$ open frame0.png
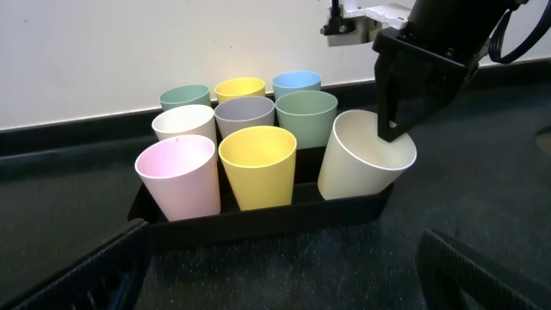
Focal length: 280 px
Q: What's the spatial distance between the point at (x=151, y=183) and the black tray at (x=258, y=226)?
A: 10.5 cm
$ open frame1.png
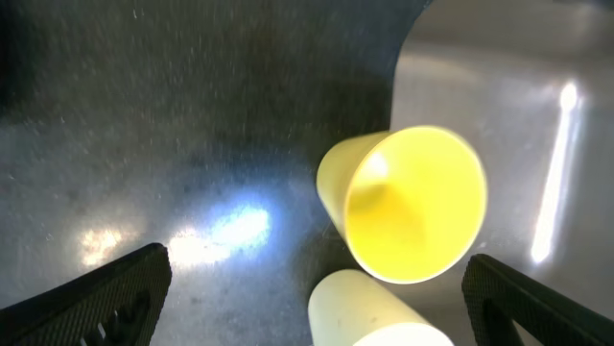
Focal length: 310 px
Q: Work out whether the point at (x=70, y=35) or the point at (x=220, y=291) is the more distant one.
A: the point at (x=220, y=291)
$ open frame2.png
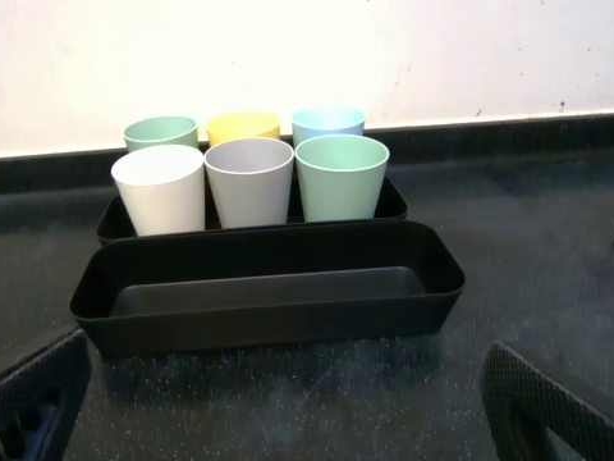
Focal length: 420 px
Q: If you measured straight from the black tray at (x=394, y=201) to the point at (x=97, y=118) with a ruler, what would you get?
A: 32.7 cm
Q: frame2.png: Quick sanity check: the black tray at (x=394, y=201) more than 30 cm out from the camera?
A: yes
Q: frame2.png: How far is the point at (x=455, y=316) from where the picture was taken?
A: 30.9 cm
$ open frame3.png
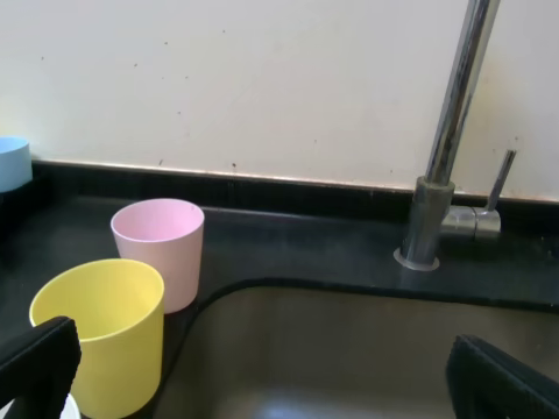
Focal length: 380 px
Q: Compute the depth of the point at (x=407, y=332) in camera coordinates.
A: 38.4 cm
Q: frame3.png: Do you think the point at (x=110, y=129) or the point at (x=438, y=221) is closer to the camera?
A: the point at (x=438, y=221)
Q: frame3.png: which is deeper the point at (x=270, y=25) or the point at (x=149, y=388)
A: the point at (x=270, y=25)
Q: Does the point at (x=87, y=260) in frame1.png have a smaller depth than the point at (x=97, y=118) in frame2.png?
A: yes
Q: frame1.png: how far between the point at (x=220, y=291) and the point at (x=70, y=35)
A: 17.8 cm
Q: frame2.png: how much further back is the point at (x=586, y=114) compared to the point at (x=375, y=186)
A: 19.7 cm
